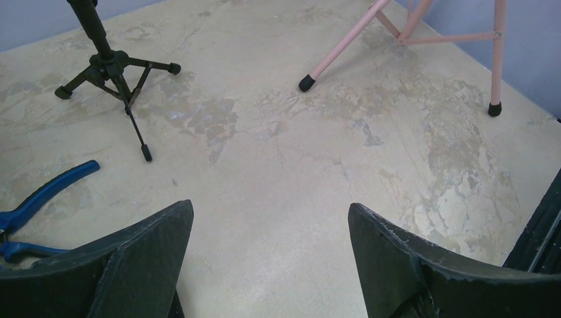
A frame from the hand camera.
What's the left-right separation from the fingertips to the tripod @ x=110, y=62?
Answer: 19.4 centimetres left.
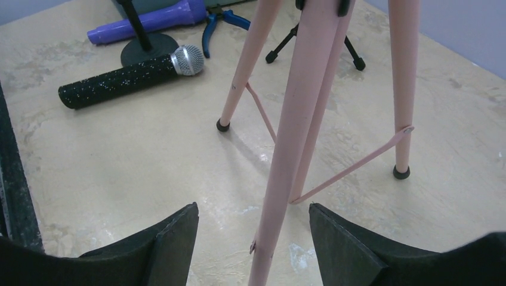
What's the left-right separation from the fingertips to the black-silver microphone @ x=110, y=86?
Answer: 23.2 centimetres left.
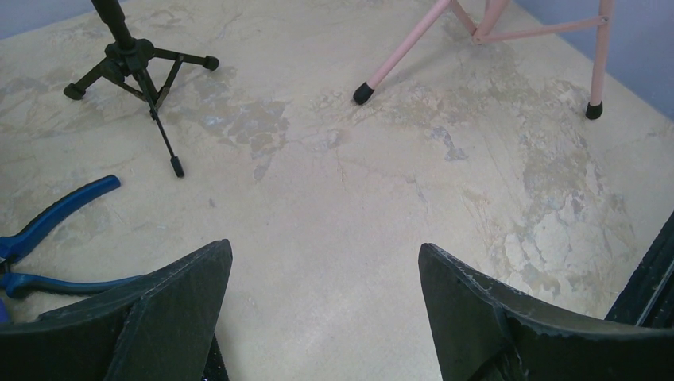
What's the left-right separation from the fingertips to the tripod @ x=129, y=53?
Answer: 18.9 centimetres left.
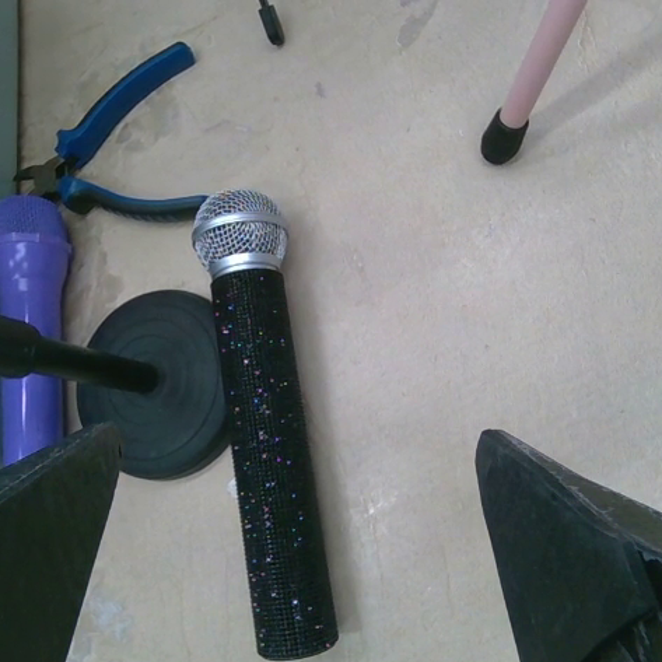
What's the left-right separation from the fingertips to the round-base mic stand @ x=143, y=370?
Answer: 9.2 centimetres left.
